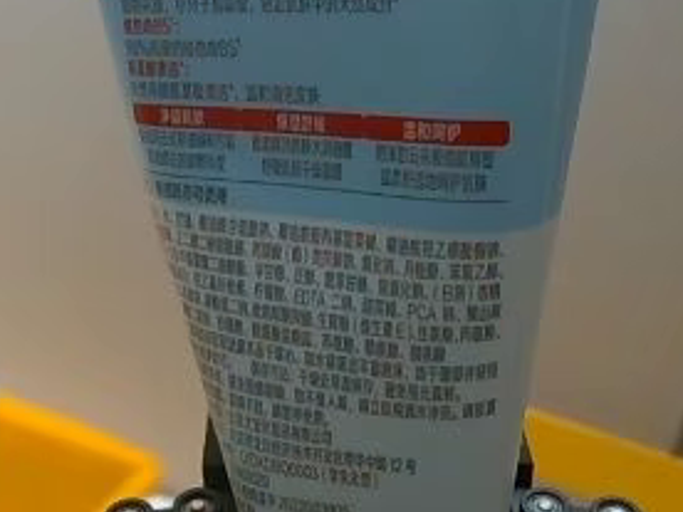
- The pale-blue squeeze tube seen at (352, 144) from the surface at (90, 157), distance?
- 401 mm.
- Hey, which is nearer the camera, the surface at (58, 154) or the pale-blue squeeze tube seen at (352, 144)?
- The pale-blue squeeze tube seen at (352, 144).
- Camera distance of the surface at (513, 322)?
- 119 mm.
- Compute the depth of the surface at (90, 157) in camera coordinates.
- 487 mm.
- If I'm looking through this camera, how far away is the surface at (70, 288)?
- 510 mm.
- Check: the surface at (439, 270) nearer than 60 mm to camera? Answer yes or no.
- No.
